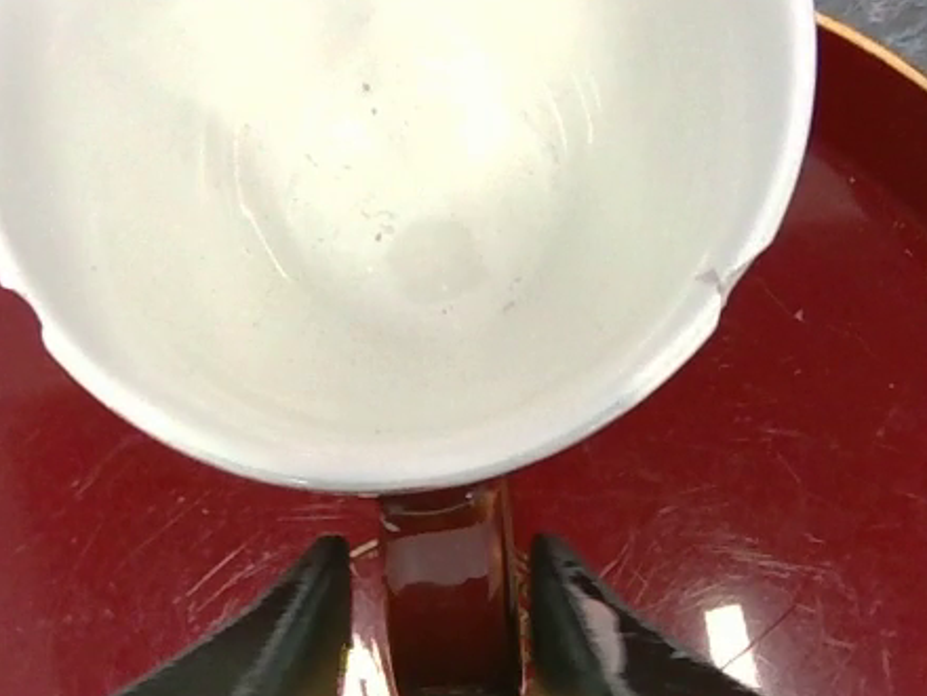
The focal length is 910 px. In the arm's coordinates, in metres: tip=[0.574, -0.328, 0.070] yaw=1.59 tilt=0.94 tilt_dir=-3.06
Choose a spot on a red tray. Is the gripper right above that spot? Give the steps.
Red tray: pixel (902, 509)
Spot straight below the gripper: (436, 557)
Offset right in the picture ≈ 0.092 m
Offset up in the picture ≈ 0.006 m
Picture right, in the arm's axes = (cos(yaw), sin(yaw)) = (cos(1.59), sin(1.59)) = (-0.019, 1.000)
Picture up, in the arm's axes = (-sin(yaw), cos(yaw)) = (-1.000, -0.019)
Move = offset right · picture right + offset up · picture up = 0.092 · (-0.019, 1.000) + 0.006 · (-1.000, -0.019) = (-0.008, 0.092) m
Goal = tip + move = (0.574, -0.328) + (-0.008, 0.092) = (0.566, -0.236) m
Distance to move = √((-0.008)² + 0.092²) = 0.092 m
Lined up (within 0.02 m)? 0.092 ≥ 0.02, so no
